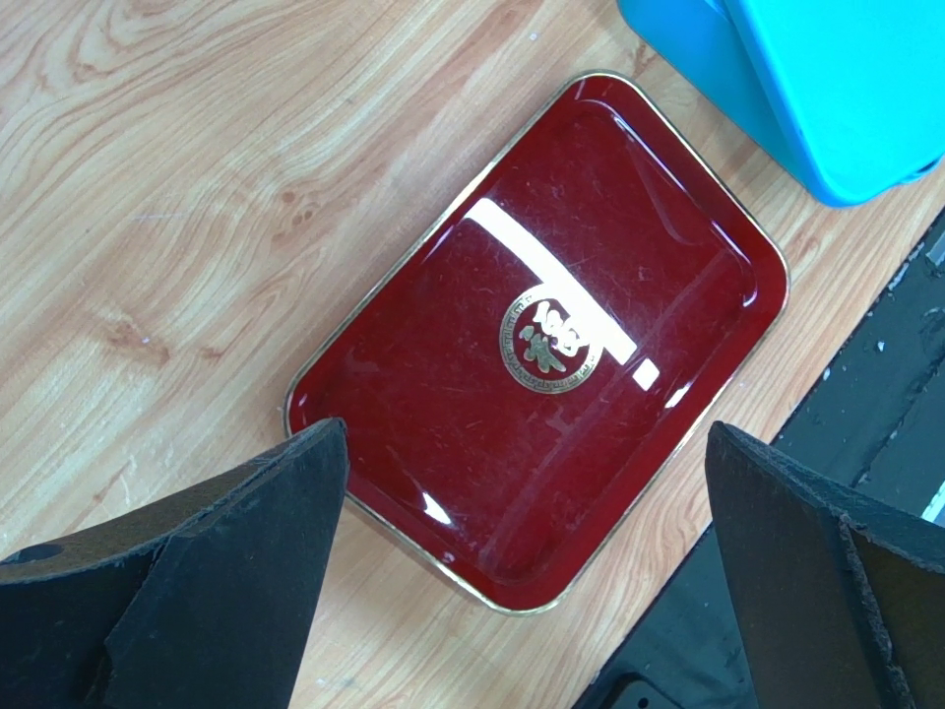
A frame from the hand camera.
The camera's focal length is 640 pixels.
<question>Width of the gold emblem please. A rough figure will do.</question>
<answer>5 cm.</answer>
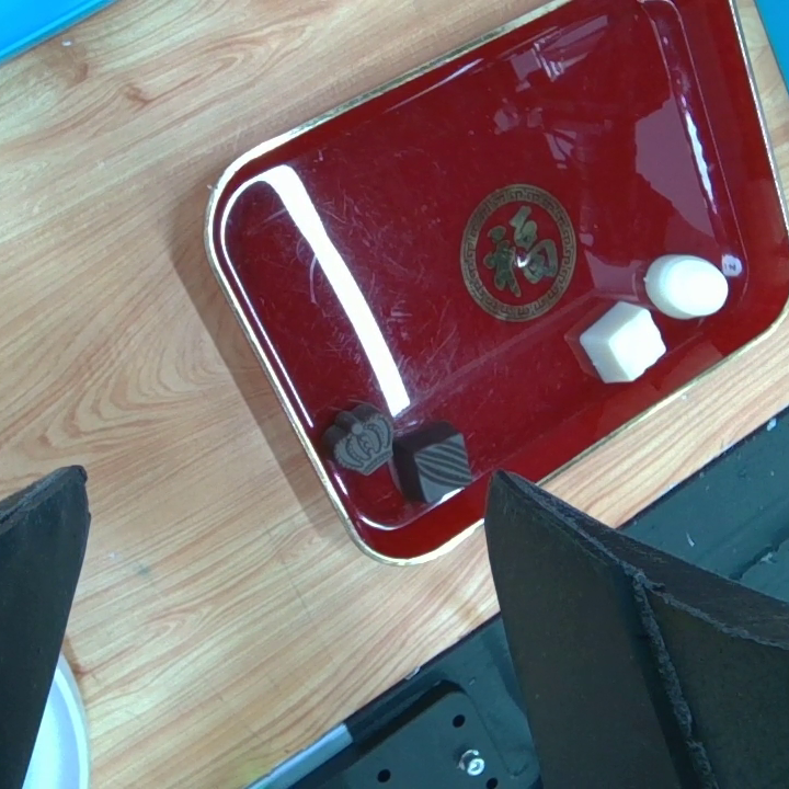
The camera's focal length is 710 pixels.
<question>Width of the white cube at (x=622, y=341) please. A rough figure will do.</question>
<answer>3 cm.</answer>
